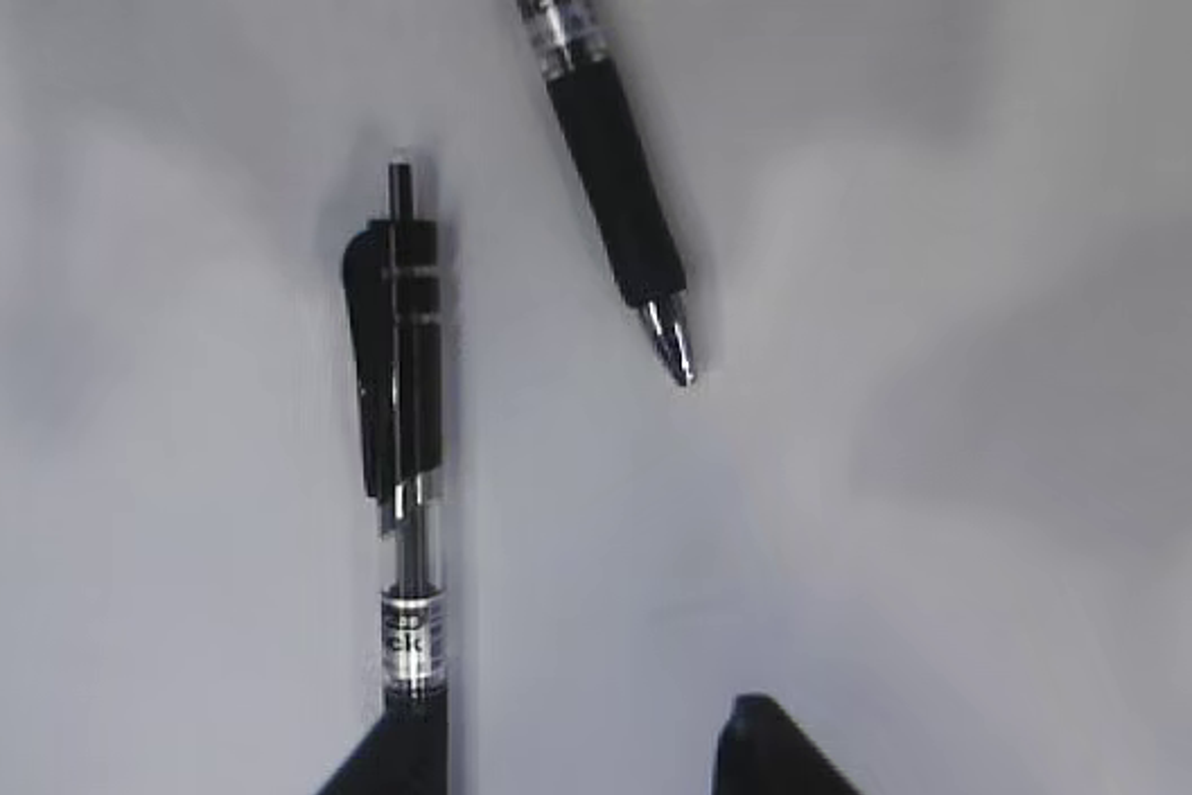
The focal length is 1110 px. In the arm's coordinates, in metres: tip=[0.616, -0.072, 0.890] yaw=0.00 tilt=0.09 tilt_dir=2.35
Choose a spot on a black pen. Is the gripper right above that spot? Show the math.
Black pen: at (585, 89)
Where the gripper would land: (592, 473)
Error right in the image ~ -0.002 m
Error up in the image ~ 0.065 m
Image right, in the arm's axes = (cos(yaw), sin(yaw)) = (cos(0.00), sin(0.00)) = (1.000, 0.000)
Image up, in the arm's axes = (-sin(yaw), cos(yaw)) = (0.000, 1.000)
Move = error right * image right + error up * image up = -0.002 * (1.000, 0.000) + 0.065 * (0.000, 1.000) = (-0.002, 0.065) m
New position = tip + move = (0.616, -0.072) + (-0.002, 0.065) = (0.614, -0.007) m
Length of the move = sqrt((-0.002)**2 + 0.065**2) = 0.065 m
Lined up (within 0.02 m)? 0.065 >= 0.02, so no
